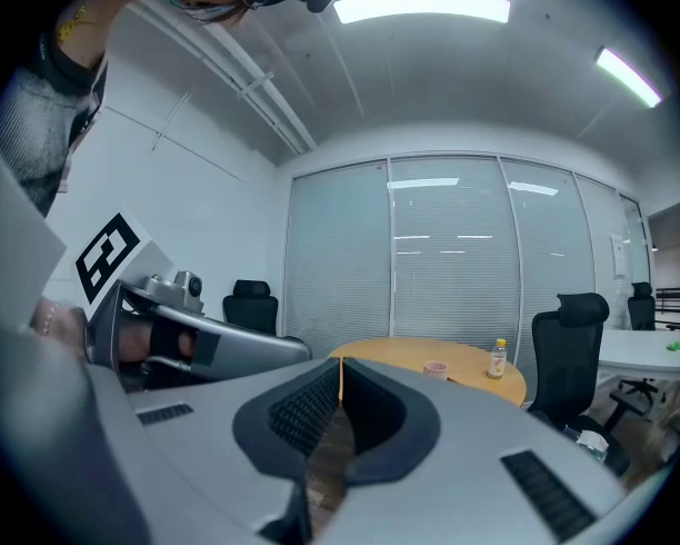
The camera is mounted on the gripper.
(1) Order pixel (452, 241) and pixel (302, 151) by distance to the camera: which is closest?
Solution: Pixel (452, 241) is closer to the camera.
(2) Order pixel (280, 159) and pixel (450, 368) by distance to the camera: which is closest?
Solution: Pixel (450, 368) is closer to the camera.
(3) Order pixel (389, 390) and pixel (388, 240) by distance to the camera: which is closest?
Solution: Pixel (389, 390) is closer to the camera.
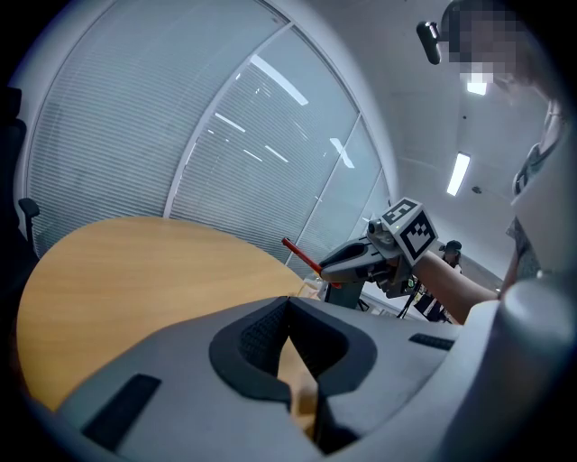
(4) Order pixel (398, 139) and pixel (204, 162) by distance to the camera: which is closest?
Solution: Pixel (204, 162) is closer to the camera.
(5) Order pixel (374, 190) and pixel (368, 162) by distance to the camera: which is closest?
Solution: Pixel (368, 162) is closer to the camera.
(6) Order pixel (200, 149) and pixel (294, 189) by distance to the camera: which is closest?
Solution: Pixel (200, 149) is closer to the camera.
